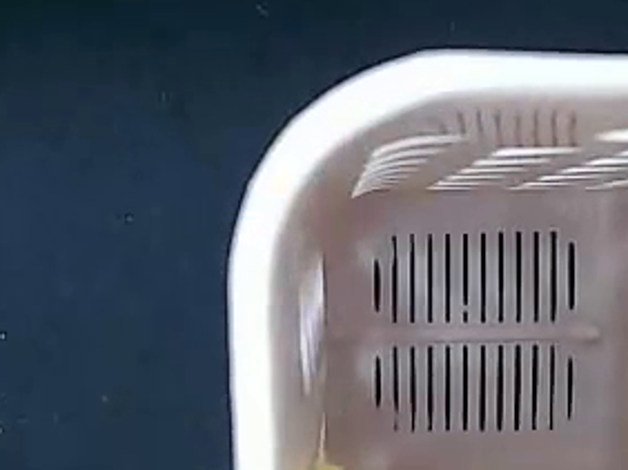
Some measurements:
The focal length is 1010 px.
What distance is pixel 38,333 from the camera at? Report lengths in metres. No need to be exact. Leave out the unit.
0.26
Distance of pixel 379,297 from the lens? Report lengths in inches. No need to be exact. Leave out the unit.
10
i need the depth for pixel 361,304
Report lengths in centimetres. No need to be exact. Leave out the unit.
24
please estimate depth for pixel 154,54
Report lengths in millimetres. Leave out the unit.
267
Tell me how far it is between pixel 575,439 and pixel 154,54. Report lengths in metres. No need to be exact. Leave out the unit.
0.14
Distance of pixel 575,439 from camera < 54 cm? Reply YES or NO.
YES.
